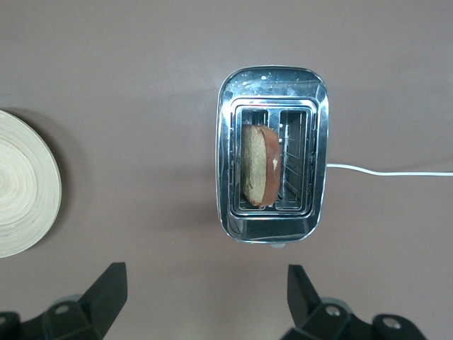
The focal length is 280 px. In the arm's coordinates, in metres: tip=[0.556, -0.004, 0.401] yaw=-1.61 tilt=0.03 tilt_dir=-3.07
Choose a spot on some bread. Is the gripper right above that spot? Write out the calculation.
Bread: pixel (260, 146)
Spot straight below the gripper: (218, 189)
Offset right in the image ≈ 0.054 m
Offset up in the image ≈ 0.061 m
Image right, in the arm's axes = (cos(yaw), sin(yaw)) = (cos(-1.61), sin(-1.61)) = (-0.039, -0.999)
Image up, in the arm's axes = (-sin(yaw), cos(yaw)) = (0.999, -0.039)
Move = offset right × image right + offset up × image up = 0.054 × (-0.039, -0.999) + 0.061 × (0.999, -0.039) = (0.059, -0.056) m
New position = tip + move = (0.556, -0.004) + (0.059, -0.056) = (0.615, -0.060) m
Distance to move = √(0.059² + (-0.056)²) = 0.081 m
Lined up (within 0.02 m)? 0.081 ≥ 0.02, so no
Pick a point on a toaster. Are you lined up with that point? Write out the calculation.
Toaster: pixel (284, 98)
Spot straight below the gripper: (218, 189)
Offset right in the image ≈ 0.089 m
Offset up in the image ≈ 0.124 m
Image right, in the arm's axes = (cos(yaw), sin(yaw)) = (cos(-1.61), sin(-1.61)) = (-0.039, -0.999)
Image up, in the arm's axes = (-sin(yaw), cos(yaw)) = (0.999, -0.039)
Move = offset right × image right + offset up × image up = 0.089 × (-0.039, -0.999) + 0.124 × (0.999, -0.039) = (0.120, -0.094) m
New position = tip + move = (0.556, -0.004) + (0.120, -0.094) = (0.676, -0.098) m
Distance to move = √(0.120² + (-0.094)²) = 0.152 m
Lined up (within 0.02 m)? 0.152 ≥ 0.02, so no
